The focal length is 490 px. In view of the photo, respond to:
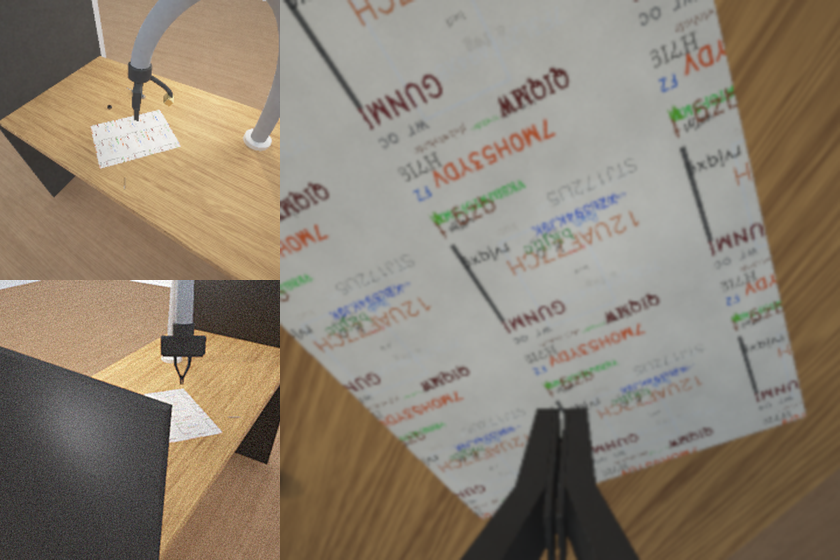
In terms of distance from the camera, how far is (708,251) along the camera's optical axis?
0.21m

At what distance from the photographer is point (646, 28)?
0.17 m

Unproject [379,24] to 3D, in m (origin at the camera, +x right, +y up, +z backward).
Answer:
(-0.055, 0.078, -0.170)

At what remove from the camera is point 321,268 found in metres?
0.21

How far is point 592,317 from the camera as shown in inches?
8.89

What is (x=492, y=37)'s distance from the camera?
0.17 metres

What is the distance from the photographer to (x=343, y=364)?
24.1 cm

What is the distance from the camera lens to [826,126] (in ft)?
0.59

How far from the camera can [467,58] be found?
0.17 metres

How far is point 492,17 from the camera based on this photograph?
168 millimetres
